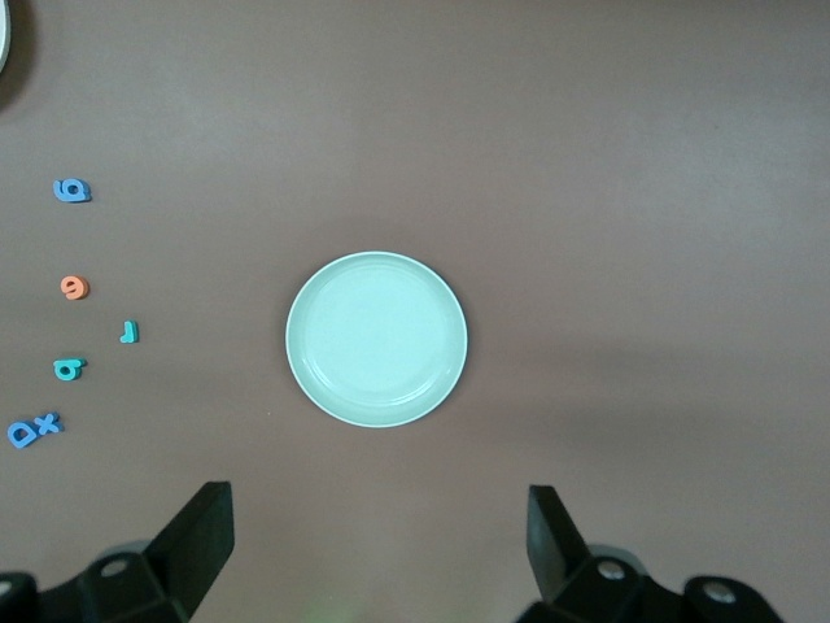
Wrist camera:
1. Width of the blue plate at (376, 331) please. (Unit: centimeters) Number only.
19.8
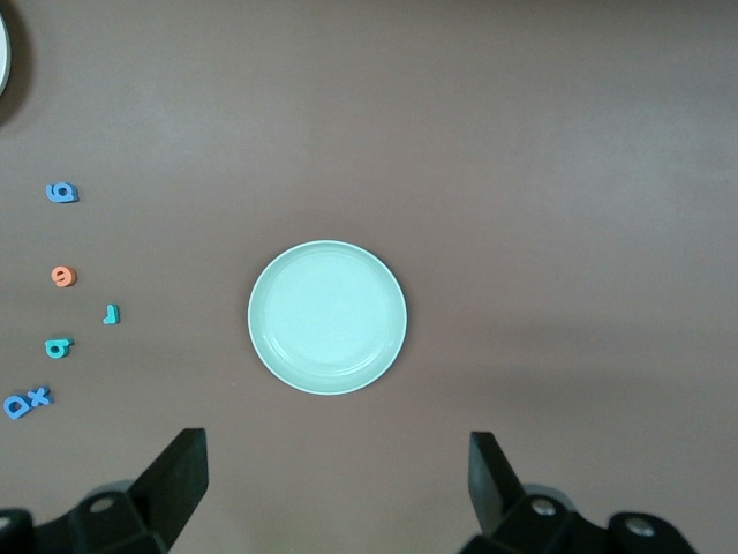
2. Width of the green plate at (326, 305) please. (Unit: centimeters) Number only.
19.9
